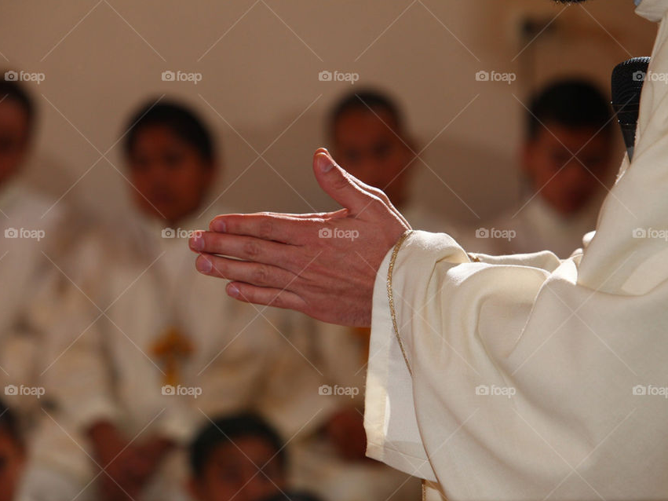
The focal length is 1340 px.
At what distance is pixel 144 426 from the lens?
13.4ft

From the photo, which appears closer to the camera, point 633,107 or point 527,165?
point 633,107

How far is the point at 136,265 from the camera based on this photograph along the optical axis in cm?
442

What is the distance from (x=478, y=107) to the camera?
16.8 ft

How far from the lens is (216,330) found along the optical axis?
14.2ft

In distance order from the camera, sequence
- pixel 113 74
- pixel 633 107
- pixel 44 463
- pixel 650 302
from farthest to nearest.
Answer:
pixel 113 74
pixel 44 463
pixel 633 107
pixel 650 302

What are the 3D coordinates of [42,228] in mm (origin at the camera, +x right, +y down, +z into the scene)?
(-946, -70, 4348)

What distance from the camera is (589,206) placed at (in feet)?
17.2

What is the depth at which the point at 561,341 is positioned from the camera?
123cm

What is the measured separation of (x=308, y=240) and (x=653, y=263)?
488mm

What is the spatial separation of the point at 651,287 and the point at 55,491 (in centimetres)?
297

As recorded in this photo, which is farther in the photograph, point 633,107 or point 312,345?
point 312,345

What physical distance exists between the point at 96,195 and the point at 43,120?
0.31 meters

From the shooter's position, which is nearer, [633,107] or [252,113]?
[633,107]

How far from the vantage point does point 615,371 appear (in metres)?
1.18

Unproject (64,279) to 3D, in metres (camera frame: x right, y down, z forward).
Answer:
(-0.86, 0.09, 4.27)

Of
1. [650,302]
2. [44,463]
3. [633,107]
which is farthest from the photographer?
[44,463]

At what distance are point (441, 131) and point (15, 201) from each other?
159 cm

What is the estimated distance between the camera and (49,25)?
4.66 meters

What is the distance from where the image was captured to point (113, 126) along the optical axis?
15.1 feet

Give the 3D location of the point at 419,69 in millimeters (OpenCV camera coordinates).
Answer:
(321, -679, 5034)

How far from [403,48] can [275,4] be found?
52cm

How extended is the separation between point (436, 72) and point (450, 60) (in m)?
0.08
